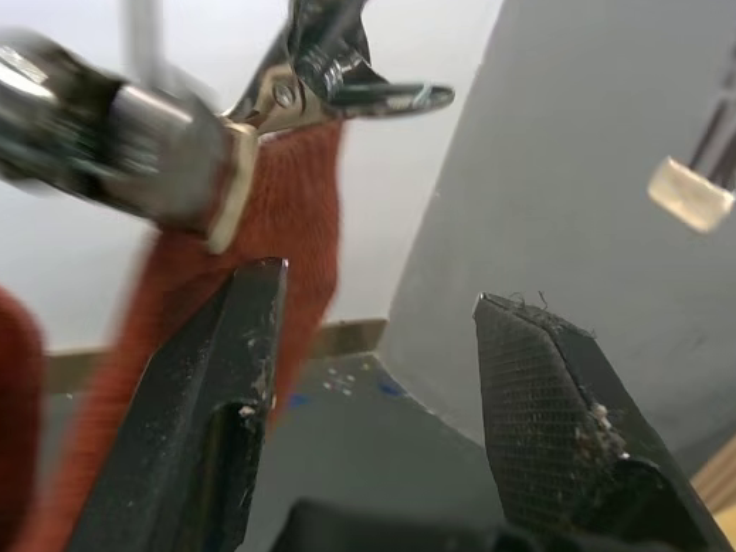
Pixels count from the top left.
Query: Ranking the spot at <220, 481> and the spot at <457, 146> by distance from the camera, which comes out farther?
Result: the spot at <457, 146>
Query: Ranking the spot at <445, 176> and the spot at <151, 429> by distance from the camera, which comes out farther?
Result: the spot at <445, 176>
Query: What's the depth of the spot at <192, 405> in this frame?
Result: ~6.4 cm
